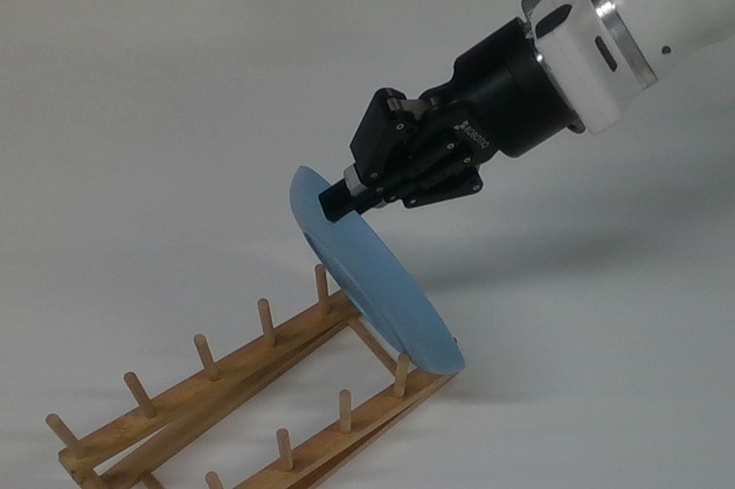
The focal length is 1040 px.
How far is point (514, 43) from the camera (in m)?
0.628
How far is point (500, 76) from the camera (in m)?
0.629
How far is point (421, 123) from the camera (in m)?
0.649
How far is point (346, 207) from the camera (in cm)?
69.5
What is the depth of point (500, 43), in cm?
63.5
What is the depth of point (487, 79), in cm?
63.3
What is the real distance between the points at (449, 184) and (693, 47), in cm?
18.5
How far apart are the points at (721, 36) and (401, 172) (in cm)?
21.1
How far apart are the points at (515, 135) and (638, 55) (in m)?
0.087
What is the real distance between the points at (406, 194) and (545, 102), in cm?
12.5
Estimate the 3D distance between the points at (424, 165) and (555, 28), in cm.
13.9
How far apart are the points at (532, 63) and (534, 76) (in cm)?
0.8
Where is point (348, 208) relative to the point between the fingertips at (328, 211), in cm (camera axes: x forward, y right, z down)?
-1.5, 1.4, -0.1
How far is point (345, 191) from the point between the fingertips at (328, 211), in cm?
2.8
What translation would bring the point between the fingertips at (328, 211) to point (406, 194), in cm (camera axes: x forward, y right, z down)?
0.0, 5.3, -1.2
